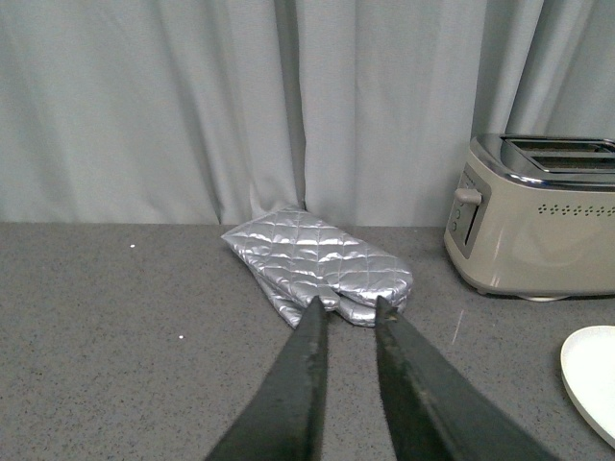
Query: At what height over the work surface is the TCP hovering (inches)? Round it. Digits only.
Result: 11
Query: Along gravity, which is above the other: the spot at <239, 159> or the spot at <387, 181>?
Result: spot at <239, 159>
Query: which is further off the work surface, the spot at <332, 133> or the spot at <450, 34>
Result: spot at <450, 34>
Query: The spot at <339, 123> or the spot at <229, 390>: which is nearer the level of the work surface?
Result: spot at <229, 390>
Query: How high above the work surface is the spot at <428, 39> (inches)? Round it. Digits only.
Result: 12
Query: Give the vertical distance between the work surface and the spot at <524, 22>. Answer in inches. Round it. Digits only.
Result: 13
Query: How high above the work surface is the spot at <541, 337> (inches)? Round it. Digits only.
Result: 0
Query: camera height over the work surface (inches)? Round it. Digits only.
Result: 14
